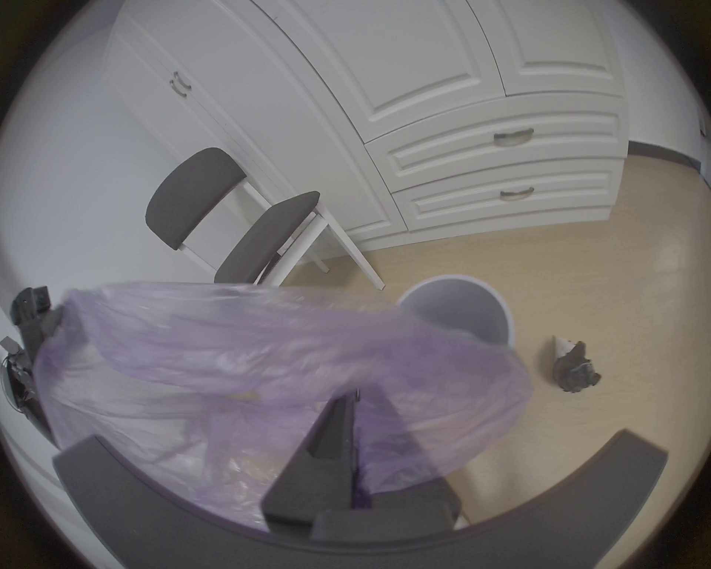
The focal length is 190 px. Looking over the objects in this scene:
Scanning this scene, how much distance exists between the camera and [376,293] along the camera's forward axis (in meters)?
0.764

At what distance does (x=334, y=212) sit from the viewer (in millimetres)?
747

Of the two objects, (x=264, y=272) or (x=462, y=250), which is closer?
(x=264, y=272)

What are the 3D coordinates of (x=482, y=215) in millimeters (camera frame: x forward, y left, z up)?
(559, -431, 238)

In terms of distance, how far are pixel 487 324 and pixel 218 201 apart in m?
0.900

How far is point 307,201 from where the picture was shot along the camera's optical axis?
17.44 inches

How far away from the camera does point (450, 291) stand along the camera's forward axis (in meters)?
0.374

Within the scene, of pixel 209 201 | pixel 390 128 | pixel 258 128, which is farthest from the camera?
pixel 209 201

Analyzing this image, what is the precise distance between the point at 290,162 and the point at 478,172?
0.605 metres

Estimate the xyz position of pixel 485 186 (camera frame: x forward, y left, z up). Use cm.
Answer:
(47.3, -39.4, 29.9)

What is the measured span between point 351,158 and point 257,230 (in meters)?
0.370

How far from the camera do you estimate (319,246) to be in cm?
97.7

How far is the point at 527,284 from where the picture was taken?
448 millimetres

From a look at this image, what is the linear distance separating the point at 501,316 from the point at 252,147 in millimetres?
864

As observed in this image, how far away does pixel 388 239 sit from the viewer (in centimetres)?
80.9

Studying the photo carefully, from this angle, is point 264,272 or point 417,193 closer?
point 264,272

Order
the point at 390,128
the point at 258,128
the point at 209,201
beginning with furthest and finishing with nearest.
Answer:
1. the point at 209,201
2. the point at 258,128
3. the point at 390,128

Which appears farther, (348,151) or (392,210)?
(392,210)

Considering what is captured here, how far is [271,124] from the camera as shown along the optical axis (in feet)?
1.516

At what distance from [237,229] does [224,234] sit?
90mm

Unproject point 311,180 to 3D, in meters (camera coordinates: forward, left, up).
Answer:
(0.636, 0.161, 0.377)

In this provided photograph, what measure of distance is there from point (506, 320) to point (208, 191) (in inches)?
35.42

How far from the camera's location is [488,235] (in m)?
0.607
